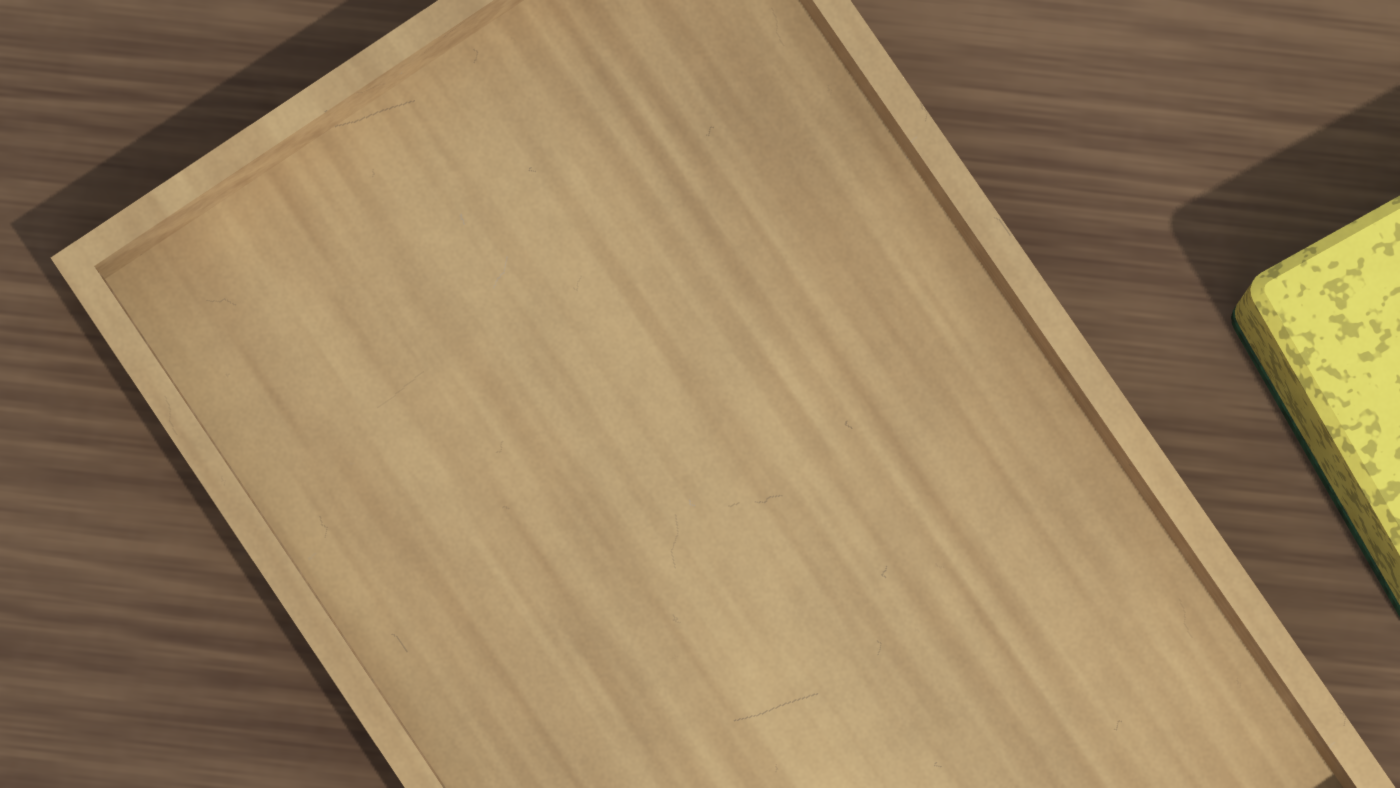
please estimate depth for point x=618, y=184
Give it in metres.
Answer:
Somewhere near 0.873 m.
Quick one: depth of point x=288, y=311 in metres?
Answer:
Depth: 0.870 m.
how far away is point x=1145, y=315 from the camera in this shot
Give it in metres.
Answer:
Close to 0.872 m.
Please give distance of point x=1145, y=315 from point x=1083, y=281. Give it in metres.
Answer:
My estimate is 0.012 m.
Along the viewing direction, how far away is point x=470, y=183 in metres?
Answer:
Its depth is about 0.873 m.
How far away does point x=1083, y=281 sit from the point where this was shot in metres?
Answer:
Maybe 0.873 m.
